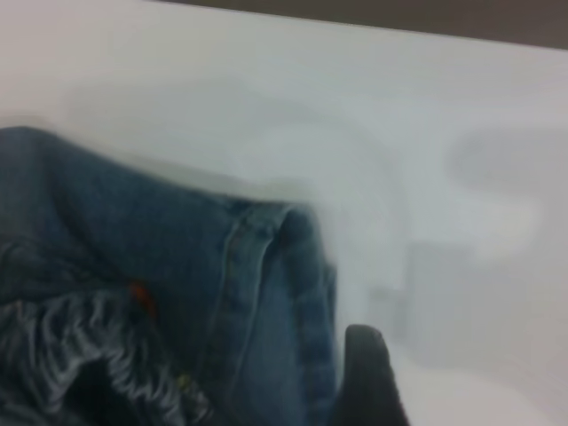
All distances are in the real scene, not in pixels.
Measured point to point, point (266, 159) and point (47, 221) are 13 cm apart.
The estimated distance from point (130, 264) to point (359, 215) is 13 cm.
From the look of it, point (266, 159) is 29 cm from the camera.
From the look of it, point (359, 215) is 28 cm from the camera.
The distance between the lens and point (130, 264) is 30 cm.
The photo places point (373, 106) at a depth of 28 cm.
